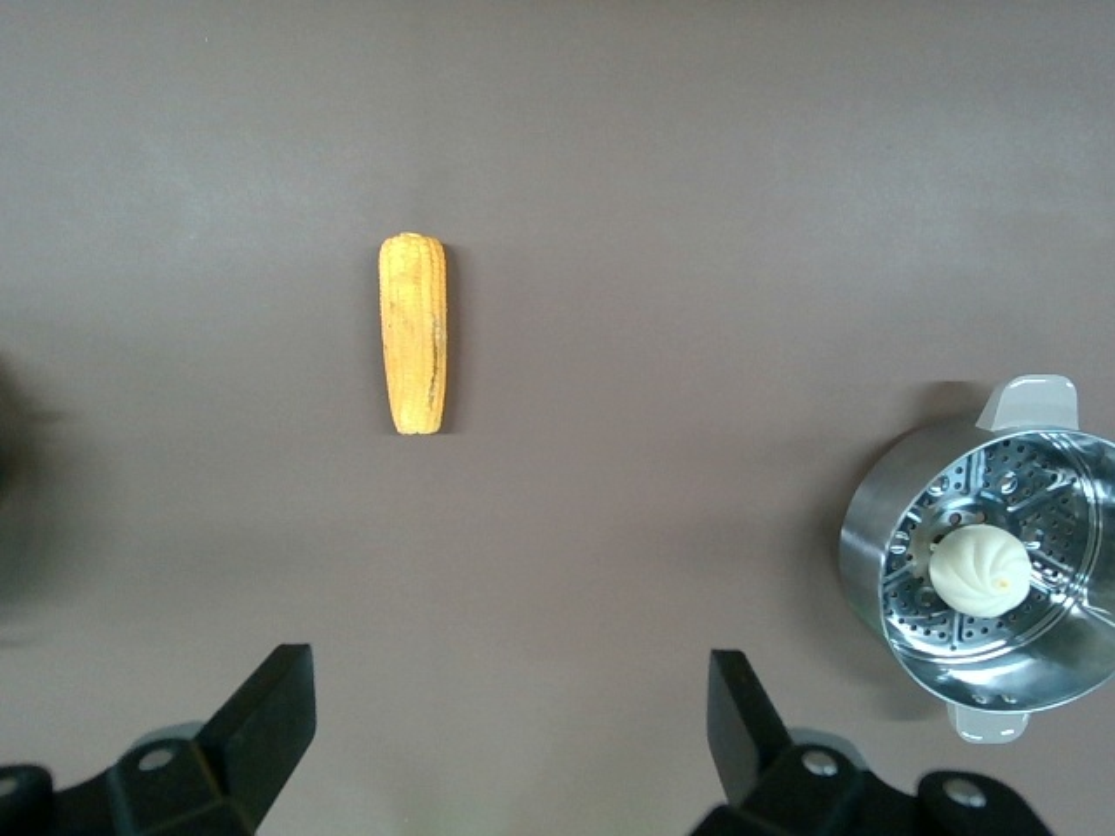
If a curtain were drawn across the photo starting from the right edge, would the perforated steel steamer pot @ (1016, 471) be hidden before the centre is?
Yes.
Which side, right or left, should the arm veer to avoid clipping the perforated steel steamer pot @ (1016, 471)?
Left.
